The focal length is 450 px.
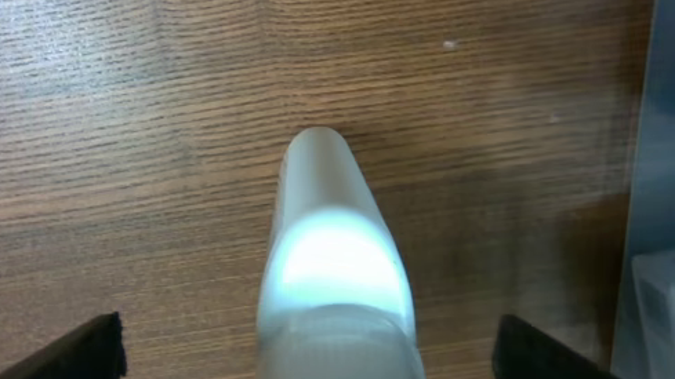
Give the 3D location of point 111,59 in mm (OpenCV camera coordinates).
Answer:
(-82, -47, 156)

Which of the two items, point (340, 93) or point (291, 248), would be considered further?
point (340, 93)

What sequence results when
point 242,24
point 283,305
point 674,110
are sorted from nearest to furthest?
point 283,305 → point 242,24 → point 674,110

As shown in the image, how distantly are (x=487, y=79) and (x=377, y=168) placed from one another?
5.3cm

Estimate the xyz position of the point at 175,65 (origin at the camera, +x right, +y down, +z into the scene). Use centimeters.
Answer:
(-5.9, -4.5, 15.8)

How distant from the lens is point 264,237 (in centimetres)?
18.2

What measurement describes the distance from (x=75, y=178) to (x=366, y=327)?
0.143 metres

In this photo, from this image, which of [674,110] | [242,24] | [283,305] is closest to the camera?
[283,305]

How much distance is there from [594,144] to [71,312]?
22.6 cm

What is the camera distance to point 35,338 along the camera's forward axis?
18.6 centimetres

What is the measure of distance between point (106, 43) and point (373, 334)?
14.1cm

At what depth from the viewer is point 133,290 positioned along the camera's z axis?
0.603ft

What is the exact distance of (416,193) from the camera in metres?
0.182

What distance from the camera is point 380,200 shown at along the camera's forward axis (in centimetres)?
18.1

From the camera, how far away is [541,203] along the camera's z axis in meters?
0.188

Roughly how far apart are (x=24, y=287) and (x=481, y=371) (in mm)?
204

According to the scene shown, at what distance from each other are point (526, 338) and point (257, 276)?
12.3cm

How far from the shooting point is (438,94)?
17.0cm

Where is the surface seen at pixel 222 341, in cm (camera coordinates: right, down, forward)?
(-5.0, 6.6, 19.5)

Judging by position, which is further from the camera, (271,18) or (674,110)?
(674,110)

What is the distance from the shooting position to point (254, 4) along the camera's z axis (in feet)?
0.507

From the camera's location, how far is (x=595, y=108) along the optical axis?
177mm
